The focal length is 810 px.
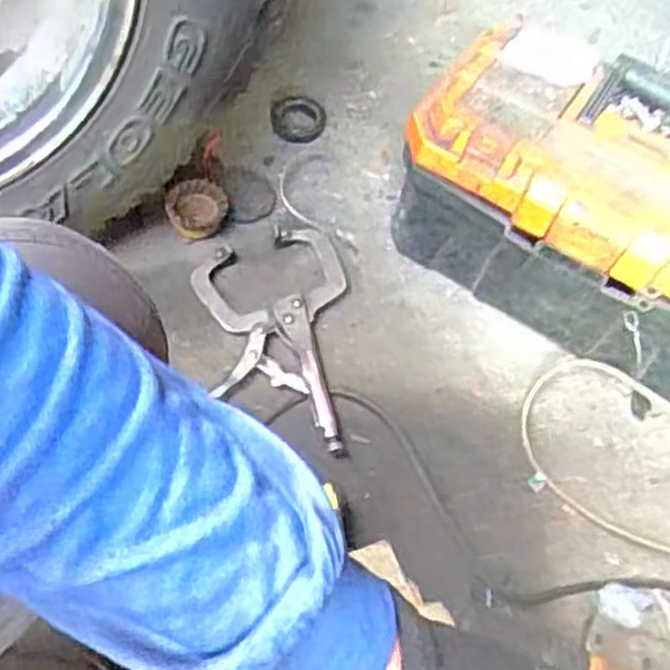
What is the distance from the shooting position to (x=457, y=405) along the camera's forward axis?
2.803ft

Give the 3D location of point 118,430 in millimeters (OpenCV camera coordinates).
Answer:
(-69, 30, 251)

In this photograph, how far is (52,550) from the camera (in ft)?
0.811

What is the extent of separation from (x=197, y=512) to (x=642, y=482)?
686 millimetres

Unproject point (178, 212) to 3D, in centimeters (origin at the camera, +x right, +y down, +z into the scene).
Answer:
(-17.6, -13.7, 90.0)

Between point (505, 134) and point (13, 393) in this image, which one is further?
point (505, 134)

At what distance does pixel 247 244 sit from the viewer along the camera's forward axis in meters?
0.911

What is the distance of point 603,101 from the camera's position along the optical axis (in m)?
0.830

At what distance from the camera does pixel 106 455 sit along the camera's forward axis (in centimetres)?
24.8

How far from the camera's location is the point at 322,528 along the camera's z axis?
10.92 inches

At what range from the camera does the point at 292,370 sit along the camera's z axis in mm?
840

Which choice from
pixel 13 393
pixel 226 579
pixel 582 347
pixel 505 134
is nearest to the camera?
pixel 13 393

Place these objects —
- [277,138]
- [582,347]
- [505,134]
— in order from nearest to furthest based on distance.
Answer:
1. [505,134]
2. [582,347]
3. [277,138]

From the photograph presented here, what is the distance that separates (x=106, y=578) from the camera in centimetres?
25.5

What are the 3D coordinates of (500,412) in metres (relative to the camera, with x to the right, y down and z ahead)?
(0.162, 0.079, 0.860)

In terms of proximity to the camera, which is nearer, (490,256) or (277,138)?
(490,256)

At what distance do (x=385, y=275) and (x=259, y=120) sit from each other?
0.319 m

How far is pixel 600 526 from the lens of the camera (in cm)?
81.6

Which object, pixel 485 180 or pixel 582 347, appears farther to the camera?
pixel 582 347

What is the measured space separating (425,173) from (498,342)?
205 mm

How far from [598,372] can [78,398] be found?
747mm

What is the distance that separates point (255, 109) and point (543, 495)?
62.4 cm

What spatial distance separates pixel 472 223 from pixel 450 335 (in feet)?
0.443
